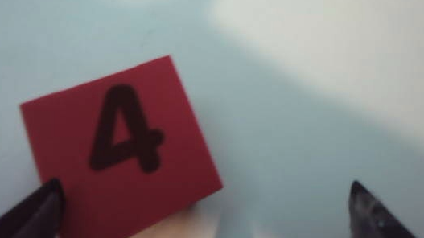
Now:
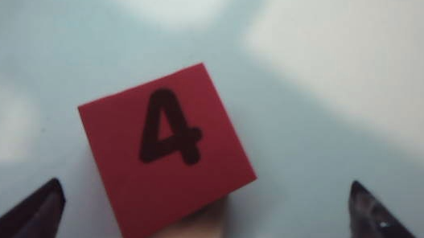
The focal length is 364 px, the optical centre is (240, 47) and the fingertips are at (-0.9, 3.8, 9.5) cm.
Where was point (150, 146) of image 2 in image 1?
[103, 152]
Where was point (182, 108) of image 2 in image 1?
[140, 107]
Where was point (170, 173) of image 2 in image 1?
[125, 182]
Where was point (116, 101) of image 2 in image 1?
[65, 99]
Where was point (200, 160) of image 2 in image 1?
[160, 167]
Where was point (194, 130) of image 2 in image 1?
[154, 133]
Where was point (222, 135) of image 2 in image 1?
[186, 135]
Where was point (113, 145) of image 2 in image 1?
[59, 151]
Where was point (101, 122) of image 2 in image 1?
[47, 124]
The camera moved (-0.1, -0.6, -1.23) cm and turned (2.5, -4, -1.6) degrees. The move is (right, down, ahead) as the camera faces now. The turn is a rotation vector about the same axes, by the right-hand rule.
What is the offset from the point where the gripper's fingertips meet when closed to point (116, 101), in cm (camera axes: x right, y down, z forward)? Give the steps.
Match in image 1: (65, 99)
Lens distortion: too large to triangulate
Estimated depth ≈ 13.4 cm
Right of the camera = (x - centre x) * depth / focal length = (116 - 240) * 13.4 / 364 = -4.6 cm
Down from the camera = (y - centre y) * depth / focal length = (101 - 47) * 13.4 / 364 = 2.0 cm
Offset = (right, down, depth) - fingertips = (-4.6, 2.0, 13.4) - (-0.9, 3.8, 9.5) = (-3.7, -1.8, 3.9) cm
Would closing now pinch that exact spot? no
